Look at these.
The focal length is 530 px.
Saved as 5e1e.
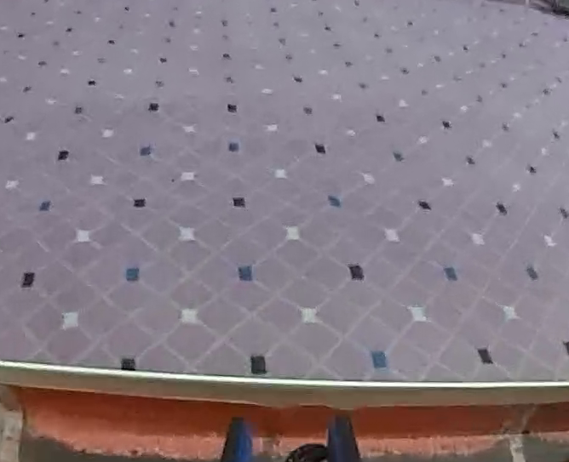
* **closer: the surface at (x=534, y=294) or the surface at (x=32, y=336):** the surface at (x=32, y=336)
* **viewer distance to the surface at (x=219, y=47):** 455 mm
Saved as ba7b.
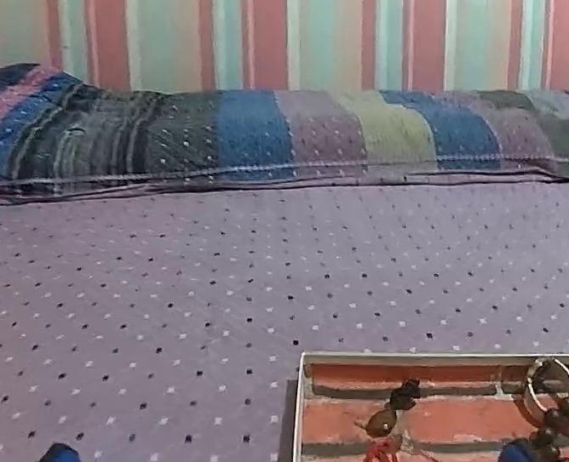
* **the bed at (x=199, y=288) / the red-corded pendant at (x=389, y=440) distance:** 375 mm
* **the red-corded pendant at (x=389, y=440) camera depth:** 446 mm
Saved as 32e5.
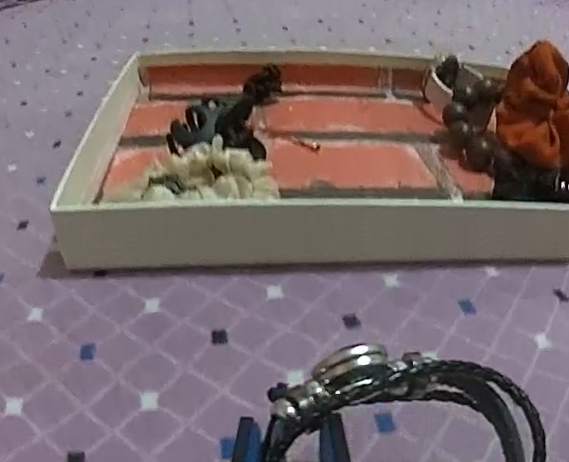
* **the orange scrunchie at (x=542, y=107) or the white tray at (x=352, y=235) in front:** the white tray
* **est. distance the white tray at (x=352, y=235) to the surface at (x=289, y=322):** 50 mm
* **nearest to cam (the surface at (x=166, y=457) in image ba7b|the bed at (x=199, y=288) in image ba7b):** the surface at (x=166, y=457) in image ba7b
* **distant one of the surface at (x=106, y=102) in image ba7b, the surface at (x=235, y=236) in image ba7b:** the surface at (x=106, y=102) in image ba7b
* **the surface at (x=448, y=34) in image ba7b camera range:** 1688 mm
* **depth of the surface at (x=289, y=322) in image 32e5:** 212 mm
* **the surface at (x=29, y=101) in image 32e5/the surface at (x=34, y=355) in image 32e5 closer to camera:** the surface at (x=34, y=355) in image 32e5
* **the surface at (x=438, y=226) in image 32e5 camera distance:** 233 mm
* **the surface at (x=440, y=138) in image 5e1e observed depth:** 370 mm
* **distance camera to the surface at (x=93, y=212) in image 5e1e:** 271 mm
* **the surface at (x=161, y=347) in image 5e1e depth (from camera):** 213 mm
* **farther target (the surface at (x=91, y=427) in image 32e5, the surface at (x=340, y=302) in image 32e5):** the surface at (x=340, y=302) in image 32e5
